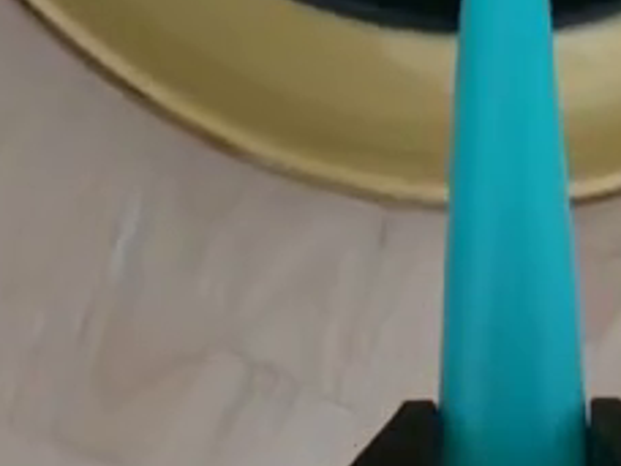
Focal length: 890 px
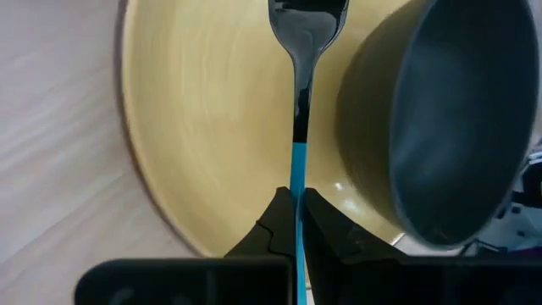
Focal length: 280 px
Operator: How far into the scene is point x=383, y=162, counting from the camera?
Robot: 12.3 centimeters
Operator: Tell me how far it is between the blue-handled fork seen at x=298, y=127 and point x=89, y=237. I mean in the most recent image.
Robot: 11.6 centimeters
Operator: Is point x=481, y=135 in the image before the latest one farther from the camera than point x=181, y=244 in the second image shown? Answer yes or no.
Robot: no
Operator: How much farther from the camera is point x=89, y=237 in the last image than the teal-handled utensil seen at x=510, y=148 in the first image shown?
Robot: 2.5 centimeters
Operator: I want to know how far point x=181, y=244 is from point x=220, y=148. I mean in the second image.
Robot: 5.9 centimeters
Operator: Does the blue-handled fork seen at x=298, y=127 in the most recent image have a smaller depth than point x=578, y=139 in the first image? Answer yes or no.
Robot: yes
